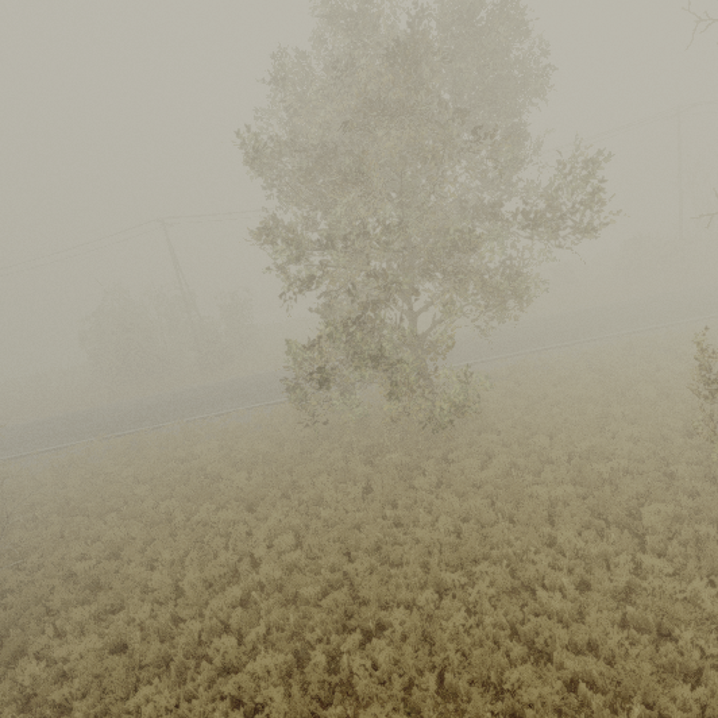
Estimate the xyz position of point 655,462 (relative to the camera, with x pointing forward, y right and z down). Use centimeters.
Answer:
(1130, 778, 276)

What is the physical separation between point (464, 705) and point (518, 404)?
11.8m

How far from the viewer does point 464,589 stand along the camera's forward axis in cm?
869

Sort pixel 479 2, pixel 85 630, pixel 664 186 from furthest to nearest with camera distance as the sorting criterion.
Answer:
pixel 664 186
pixel 479 2
pixel 85 630

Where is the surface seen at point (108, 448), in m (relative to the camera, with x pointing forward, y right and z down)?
(21.42, -12.63, 4.60)

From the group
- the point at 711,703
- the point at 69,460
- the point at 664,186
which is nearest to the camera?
the point at 711,703

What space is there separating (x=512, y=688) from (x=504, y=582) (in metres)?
2.21

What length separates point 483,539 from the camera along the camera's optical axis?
10.3 metres

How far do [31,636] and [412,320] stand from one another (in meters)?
14.2

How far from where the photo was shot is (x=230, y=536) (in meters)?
12.3

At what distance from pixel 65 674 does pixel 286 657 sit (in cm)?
510

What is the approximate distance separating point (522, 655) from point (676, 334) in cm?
1868

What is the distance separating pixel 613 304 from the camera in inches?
1152

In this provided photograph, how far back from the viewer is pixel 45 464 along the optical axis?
20.9 m

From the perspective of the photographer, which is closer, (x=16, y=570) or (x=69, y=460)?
(x=16, y=570)

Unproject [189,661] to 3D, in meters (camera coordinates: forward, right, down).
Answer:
(8.25, -3.38, 6.06)

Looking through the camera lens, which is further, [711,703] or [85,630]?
[85,630]

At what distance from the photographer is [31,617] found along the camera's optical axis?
33.2ft

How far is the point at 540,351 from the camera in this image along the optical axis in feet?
75.4

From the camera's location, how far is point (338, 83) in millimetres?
13499

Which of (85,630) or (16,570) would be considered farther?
(16,570)
